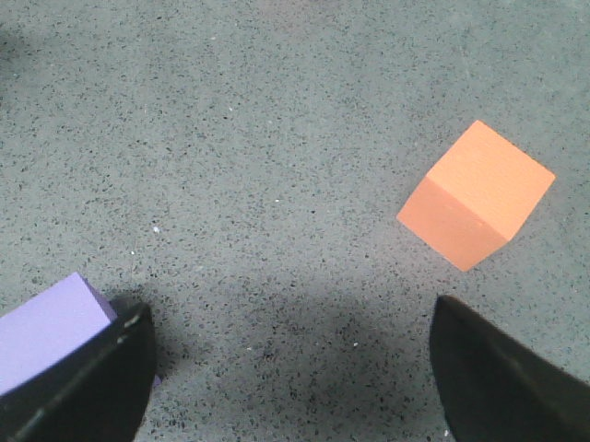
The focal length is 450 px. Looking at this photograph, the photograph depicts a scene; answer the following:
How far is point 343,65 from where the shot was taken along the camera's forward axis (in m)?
0.382

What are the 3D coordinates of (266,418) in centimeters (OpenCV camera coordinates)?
(-1.4, 11.9, 26.2)

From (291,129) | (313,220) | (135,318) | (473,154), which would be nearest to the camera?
(135,318)

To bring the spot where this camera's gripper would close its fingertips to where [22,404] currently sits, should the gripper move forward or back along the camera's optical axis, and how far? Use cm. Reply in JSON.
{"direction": "back", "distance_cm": 4.6}

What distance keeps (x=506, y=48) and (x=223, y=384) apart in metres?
0.370

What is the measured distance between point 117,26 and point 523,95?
0.343 metres

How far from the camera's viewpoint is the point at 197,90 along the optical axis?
0.354 meters

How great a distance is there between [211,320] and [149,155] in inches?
5.02

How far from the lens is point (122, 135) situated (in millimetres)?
329

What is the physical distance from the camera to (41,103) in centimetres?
33.3

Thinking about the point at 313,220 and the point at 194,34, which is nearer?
the point at 313,220

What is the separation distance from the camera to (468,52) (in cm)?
40.4

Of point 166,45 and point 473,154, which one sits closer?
point 473,154

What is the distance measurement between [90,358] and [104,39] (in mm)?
343

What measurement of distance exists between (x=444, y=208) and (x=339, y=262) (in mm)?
77

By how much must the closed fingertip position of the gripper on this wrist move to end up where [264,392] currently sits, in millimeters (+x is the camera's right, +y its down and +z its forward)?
(-19, 75, 151)

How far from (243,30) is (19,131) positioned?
0.190 m

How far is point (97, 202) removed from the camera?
306mm

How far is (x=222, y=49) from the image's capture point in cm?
37.4

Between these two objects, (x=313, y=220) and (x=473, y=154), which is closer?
(x=473, y=154)

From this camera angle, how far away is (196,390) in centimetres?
26.4

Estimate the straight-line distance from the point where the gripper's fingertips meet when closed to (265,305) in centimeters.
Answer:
17.6

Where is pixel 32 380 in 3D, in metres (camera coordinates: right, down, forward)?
(-0.045, 0.029, 0.079)

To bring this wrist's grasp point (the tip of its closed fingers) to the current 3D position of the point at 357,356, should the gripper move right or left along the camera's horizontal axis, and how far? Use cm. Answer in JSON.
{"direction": "right", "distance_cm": 3.7}

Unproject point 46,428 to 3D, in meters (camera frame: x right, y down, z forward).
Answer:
(-0.035, 0.031, 0.065)

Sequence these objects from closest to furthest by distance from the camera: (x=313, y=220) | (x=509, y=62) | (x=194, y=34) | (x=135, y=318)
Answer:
(x=135, y=318), (x=313, y=220), (x=194, y=34), (x=509, y=62)

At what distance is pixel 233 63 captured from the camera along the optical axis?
0.369m
